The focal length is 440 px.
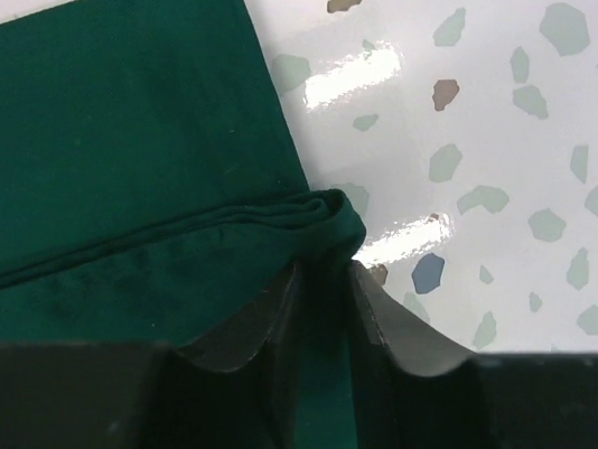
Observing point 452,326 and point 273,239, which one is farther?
point 452,326

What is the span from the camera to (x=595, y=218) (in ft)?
0.529

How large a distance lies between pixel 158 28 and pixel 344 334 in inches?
4.44

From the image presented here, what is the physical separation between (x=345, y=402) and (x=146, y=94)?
0.122 meters

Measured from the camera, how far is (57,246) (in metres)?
0.143

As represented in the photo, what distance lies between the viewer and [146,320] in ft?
0.486

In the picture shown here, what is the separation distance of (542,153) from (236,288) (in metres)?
0.118

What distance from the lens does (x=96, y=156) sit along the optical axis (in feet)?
0.451

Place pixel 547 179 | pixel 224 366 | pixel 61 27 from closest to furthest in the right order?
pixel 224 366
pixel 61 27
pixel 547 179

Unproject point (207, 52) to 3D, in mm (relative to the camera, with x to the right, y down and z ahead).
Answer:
(-27, -52, 133)

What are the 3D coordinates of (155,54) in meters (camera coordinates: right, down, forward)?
(-0.043, -0.051, 0.132)

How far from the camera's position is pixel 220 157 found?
0.458ft

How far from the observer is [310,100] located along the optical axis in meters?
0.142

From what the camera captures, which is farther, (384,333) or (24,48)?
(24,48)

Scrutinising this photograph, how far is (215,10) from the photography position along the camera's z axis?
0.429 ft

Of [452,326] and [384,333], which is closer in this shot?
[384,333]

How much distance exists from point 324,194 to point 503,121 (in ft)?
0.225

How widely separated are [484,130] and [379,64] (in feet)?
0.144

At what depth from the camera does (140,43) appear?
5.16 inches

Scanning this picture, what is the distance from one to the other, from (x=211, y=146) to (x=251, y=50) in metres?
0.032

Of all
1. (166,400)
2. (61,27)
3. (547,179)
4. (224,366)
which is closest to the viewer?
(166,400)

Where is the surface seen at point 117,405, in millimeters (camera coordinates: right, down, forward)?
(-14, 14, 34)

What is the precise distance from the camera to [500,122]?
0.489ft
